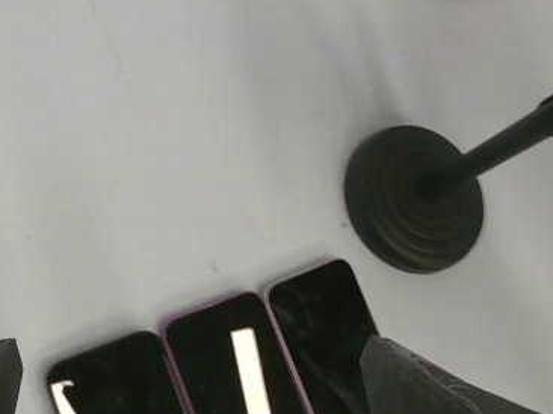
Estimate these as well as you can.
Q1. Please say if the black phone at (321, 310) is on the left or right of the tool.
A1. Right

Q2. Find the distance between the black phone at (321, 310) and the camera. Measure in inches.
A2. Around 15.4 inches

